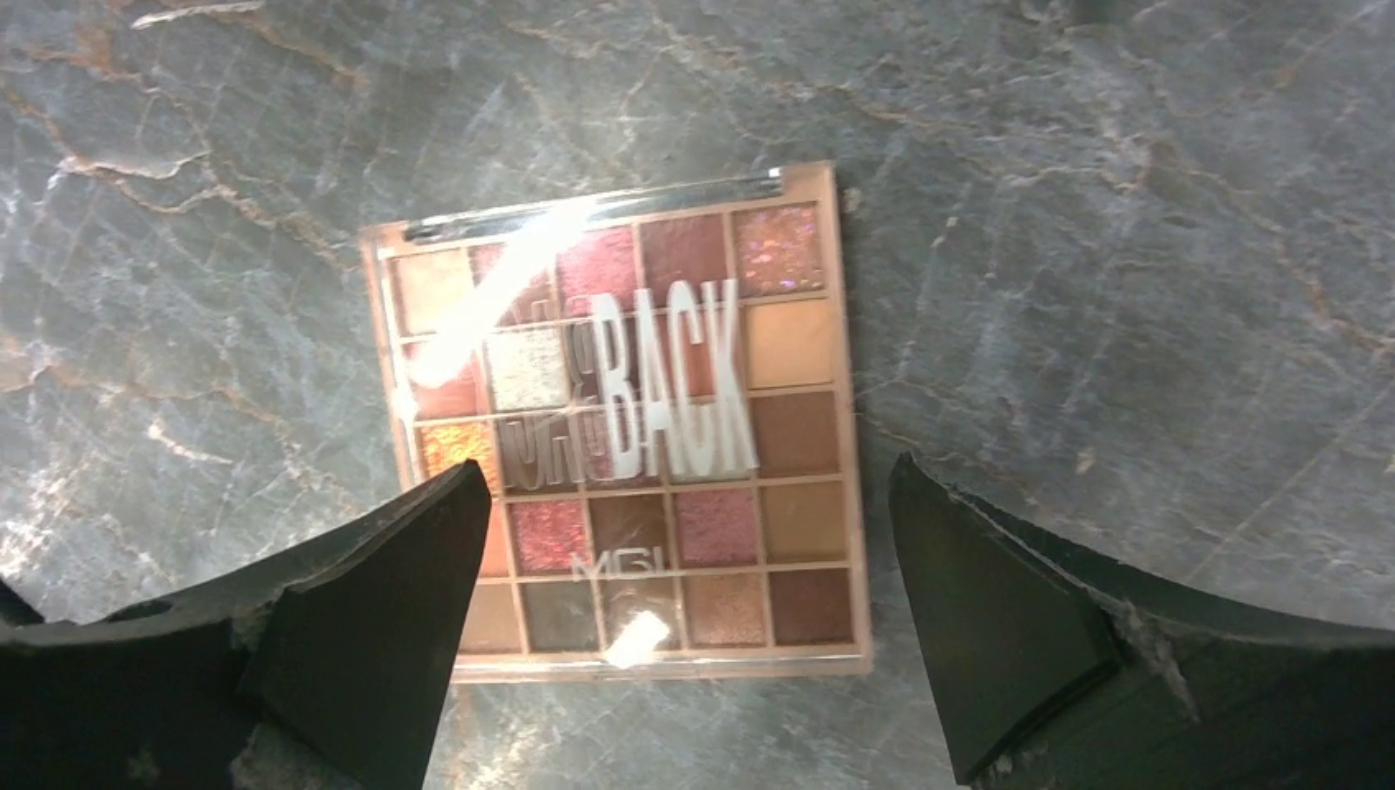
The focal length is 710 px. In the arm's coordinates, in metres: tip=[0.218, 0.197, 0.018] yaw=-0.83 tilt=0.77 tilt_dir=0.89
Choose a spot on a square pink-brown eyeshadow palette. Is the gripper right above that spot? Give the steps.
Square pink-brown eyeshadow palette: at (658, 331)
Spot straight below the gripper: (692, 467)
Offset right in the picture ≈ -0.008 m
Offset up in the picture ≈ 0.030 m
Picture right, in the arm's axes = (cos(yaw), sin(yaw)) = (cos(-0.83), sin(-0.83)) = (0.675, -0.738)
Picture up, in the arm's axes = (-sin(yaw), cos(yaw)) = (0.738, 0.675)
Move = offset right × picture right + offset up × picture up = -0.008 × (0.675, -0.738) + 0.030 × (0.738, 0.675) = (0.017, 0.026) m
New position = tip + move = (0.218, 0.197) + (0.017, 0.026) = (0.235, 0.223) m
Distance to move = √(0.017² + 0.026²) = 0.031 m
Lined up (within 0.02 m)? 0.031 ≥ 0.02, so no
